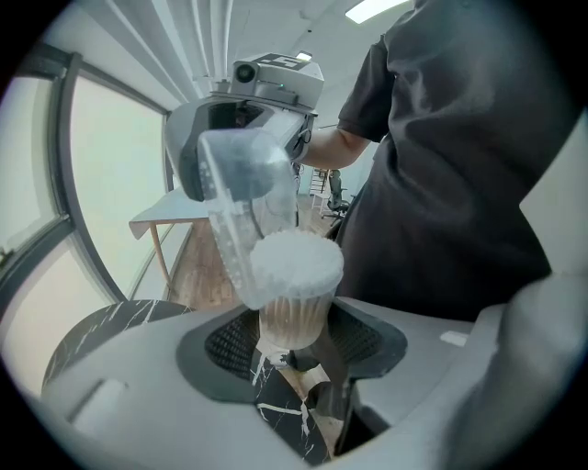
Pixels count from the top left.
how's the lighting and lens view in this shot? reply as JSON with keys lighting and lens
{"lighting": "bright indoor", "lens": "fisheye with dark corners"}
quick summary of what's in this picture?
A fisheye wrist view of a gripper holding a white-topped bundle that looks like cotton swabs, with a second gripper-like device holding a clear plastic piece beside it and a person in a dark shirt close by.
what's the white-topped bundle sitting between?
It's between the dark jaws of the near gripper.
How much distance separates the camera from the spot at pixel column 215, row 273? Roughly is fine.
~1.4 m
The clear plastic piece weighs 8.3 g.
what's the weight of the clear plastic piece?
8.3 g
